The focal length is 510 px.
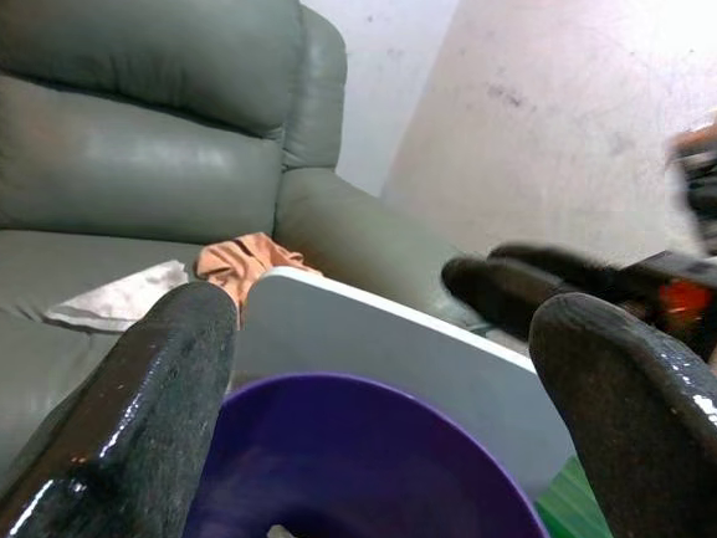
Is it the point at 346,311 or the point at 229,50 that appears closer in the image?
the point at 346,311

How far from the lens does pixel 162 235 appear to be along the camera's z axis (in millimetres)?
938

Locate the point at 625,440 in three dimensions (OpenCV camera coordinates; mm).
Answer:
(39, 25, 74)

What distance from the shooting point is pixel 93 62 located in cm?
86.4

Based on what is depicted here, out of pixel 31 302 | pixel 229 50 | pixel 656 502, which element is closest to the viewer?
pixel 656 502

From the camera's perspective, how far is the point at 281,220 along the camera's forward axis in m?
1.05

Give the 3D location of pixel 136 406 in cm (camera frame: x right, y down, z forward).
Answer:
(-2.7, 1.7, 6.0)

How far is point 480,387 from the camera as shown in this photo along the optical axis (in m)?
0.51

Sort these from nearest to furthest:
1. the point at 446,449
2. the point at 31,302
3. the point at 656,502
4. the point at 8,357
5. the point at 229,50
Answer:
1. the point at 656,502
2. the point at 446,449
3. the point at 8,357
4. the point at 31,302
5. the point at 229,50

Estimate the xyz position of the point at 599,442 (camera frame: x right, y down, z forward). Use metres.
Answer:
(0.039, 0.028, 0.081)

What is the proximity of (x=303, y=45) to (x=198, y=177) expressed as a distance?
0.40 meters

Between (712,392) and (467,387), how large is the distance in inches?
18.31

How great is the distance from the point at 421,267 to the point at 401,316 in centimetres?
35.8

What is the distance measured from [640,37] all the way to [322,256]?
0.80 metres

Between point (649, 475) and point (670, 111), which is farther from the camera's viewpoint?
point (670, 111)

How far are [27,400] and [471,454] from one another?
0.45 meters

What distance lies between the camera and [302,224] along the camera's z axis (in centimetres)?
100.7

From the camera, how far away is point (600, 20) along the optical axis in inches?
44.07

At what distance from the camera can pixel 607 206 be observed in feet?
3.51

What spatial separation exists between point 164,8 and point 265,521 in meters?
0.84

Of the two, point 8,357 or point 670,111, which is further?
point 670,111

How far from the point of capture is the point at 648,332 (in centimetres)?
7.7

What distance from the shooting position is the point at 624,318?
0.08 meters
